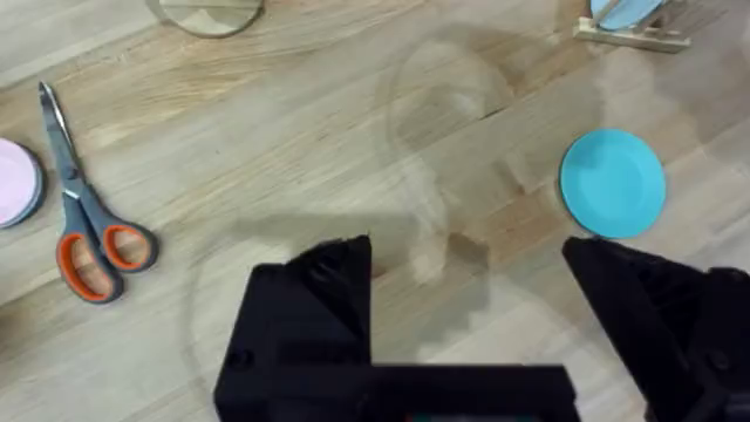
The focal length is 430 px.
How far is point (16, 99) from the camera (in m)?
0.394
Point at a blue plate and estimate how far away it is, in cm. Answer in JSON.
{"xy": [613, 182], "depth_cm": 44.3}
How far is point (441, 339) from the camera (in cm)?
41.0
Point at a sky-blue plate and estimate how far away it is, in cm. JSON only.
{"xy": [621, 22], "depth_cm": 41.9}
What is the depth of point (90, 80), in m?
0.404
